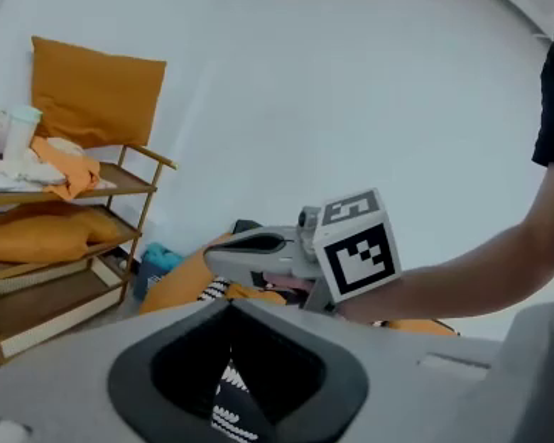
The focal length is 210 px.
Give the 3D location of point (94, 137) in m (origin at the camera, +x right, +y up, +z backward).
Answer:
(-0.660, 0.302, -0.566)

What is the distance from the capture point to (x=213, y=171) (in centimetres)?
110.8

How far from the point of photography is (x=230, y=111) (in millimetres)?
1039

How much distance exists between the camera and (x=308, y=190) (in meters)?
1.112

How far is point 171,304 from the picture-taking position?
528 mm

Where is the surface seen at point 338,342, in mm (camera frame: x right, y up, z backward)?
(23, -43, -73)

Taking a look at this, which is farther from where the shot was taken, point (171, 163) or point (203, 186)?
point (203, 186)

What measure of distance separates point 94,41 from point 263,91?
819mm

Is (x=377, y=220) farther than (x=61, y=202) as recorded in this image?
No

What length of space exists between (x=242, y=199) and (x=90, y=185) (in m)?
0.759

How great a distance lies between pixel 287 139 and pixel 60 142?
98.5cm

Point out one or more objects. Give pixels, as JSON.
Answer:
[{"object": "brown shelf rack", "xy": [40, 300]}]

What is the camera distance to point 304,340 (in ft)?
0.242

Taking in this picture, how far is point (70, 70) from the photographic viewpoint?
353mm

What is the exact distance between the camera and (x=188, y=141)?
3.528 ft

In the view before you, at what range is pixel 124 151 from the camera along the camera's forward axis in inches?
31.08

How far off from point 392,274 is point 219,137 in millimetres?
1097
